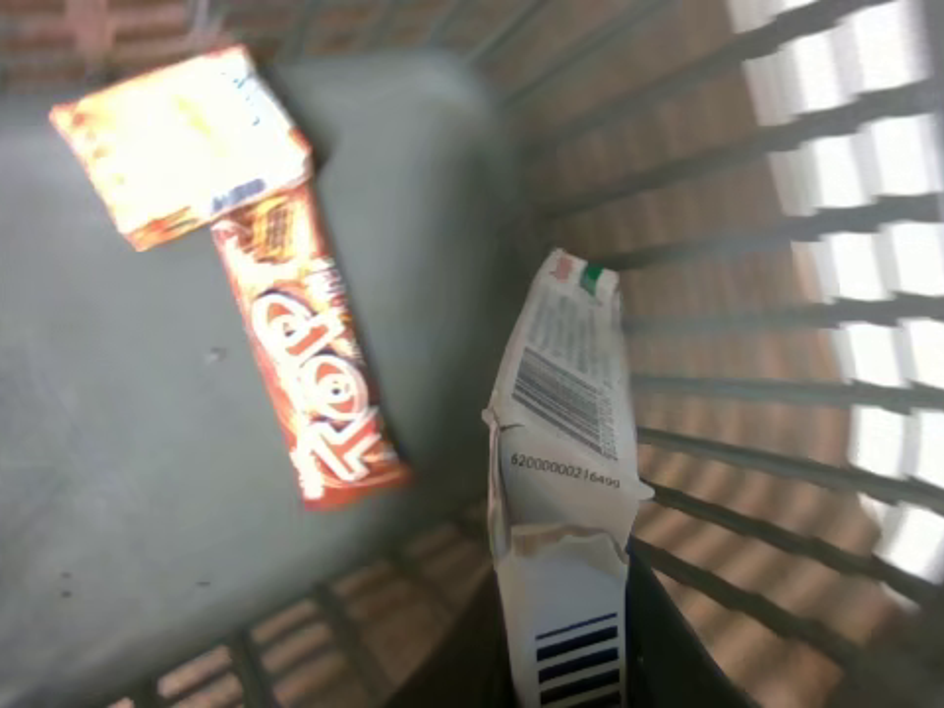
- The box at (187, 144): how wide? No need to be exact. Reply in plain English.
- About 3 in across.
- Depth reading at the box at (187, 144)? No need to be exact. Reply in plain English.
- That's 10 in.
